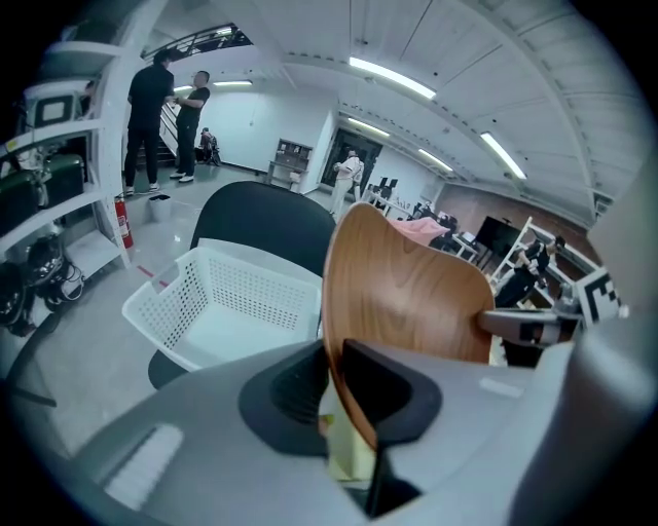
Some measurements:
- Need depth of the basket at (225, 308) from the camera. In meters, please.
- About 0.429 m.
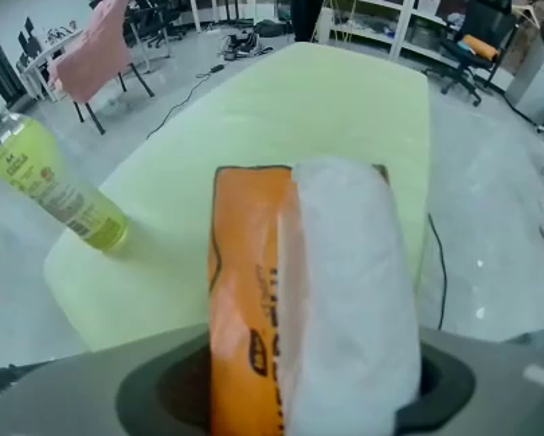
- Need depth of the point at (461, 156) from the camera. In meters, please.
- About 0.882 m.
